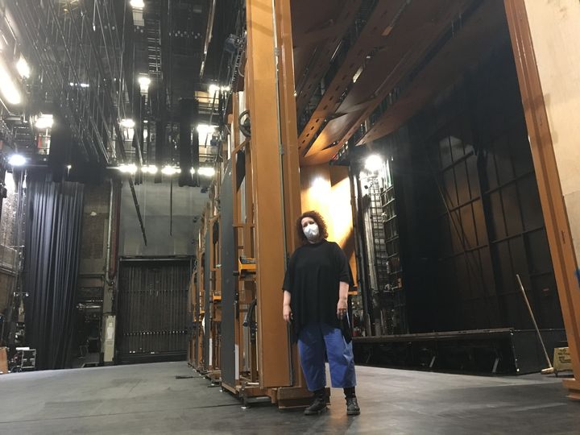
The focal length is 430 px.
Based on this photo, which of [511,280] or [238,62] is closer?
[238,62]

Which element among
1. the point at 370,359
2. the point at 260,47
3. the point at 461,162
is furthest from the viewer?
the point at 461,162

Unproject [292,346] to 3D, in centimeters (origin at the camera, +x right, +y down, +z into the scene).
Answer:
(2, 98, 323)

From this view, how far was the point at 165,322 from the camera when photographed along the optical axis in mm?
16328

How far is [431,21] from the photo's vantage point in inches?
277

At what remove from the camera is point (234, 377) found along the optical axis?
3965mm

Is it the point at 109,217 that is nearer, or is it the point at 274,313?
the point at 274,313

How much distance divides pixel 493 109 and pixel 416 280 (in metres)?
4.46

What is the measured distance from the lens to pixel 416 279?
11000mm

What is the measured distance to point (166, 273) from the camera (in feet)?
55.7

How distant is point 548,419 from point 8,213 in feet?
53.2

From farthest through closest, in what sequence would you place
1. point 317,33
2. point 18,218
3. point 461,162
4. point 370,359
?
point 18,218 > point 461,162 > point 370,359 > point 317,33

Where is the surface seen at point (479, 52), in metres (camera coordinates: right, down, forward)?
(3.68, -3.19, 8.30)

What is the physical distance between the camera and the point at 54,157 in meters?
14.0

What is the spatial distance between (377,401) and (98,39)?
1064 centimetres

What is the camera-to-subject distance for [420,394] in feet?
11.9

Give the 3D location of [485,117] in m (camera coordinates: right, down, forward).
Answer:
(4.34, -2.23, 9.51)

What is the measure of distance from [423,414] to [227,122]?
4617 millimetres

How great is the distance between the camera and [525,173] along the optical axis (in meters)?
8.50

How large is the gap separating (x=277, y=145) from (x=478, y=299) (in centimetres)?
803

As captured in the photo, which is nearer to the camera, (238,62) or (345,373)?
(345,373)

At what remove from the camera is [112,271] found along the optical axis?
16.4m

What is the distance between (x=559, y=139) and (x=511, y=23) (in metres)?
1.17
